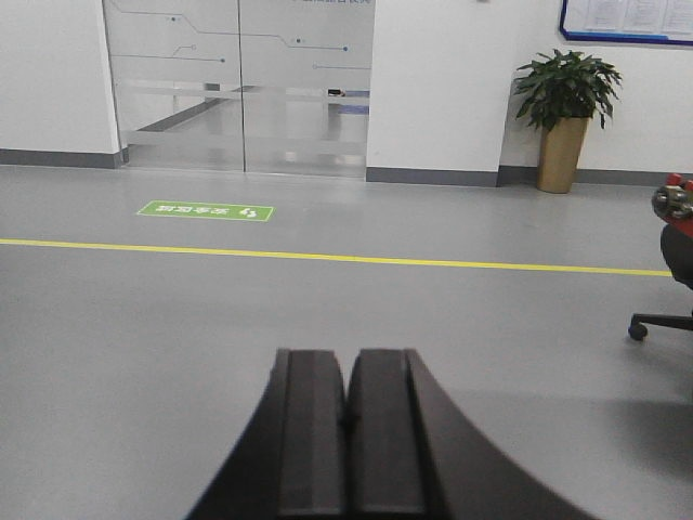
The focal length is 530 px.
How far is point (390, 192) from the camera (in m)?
3.686
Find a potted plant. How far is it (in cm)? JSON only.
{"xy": [566, 87], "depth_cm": 350.8}
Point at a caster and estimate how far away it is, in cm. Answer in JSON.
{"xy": [636, 330], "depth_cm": 197.2}
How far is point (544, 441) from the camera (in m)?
1.452
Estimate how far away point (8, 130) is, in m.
3.924
